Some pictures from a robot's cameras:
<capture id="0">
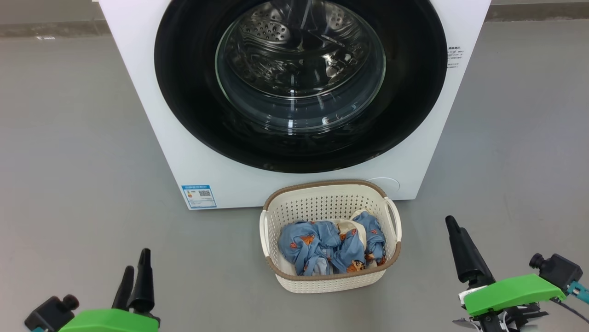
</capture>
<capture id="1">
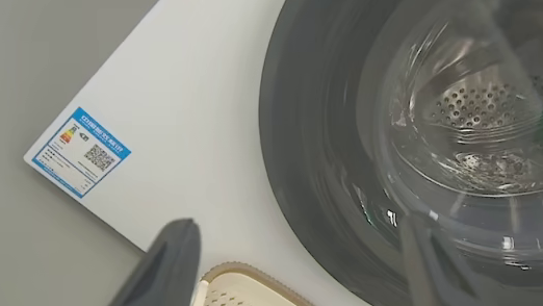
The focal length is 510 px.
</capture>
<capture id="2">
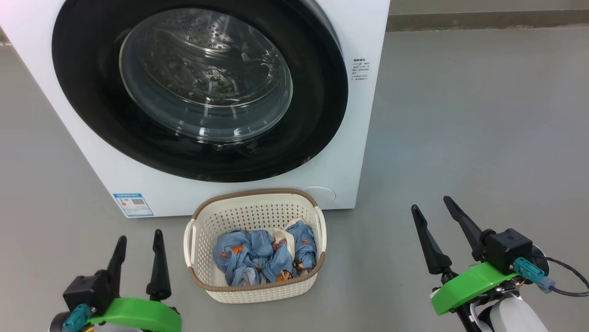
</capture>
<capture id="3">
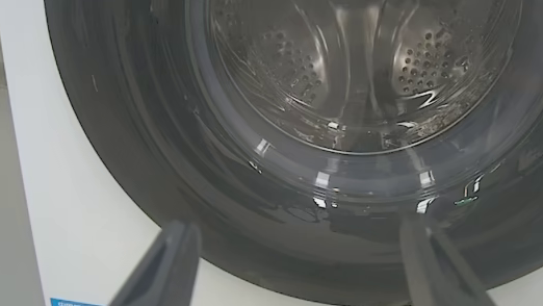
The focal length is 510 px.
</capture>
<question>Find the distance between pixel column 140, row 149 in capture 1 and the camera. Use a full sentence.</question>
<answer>Pixel column 140, row 149 in capture 1 appears at a camera distance of 52.3 cm.</answer>
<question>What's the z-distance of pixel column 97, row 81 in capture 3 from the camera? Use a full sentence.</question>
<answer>The camera's distance to pixel column 97, row 81 in capture 3 comes out to 39.0 cm.</answer>
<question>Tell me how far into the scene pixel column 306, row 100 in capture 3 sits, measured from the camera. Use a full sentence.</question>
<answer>Measured from the camera, pixel column 306, row 100 in capture 3 is 45.6 cm away.</answer>
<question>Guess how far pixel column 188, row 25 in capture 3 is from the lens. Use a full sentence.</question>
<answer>From the lens, pixel column 188, row 25 in capture 3 is about 40.3 cm away.</answer>
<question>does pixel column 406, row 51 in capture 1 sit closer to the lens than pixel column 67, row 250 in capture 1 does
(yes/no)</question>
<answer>Yes.</answer>
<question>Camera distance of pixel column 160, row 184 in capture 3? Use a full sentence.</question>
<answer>The camera sees pixel column 160, row 184 in capture 3 at a depth of 43.0 cm.</answer>
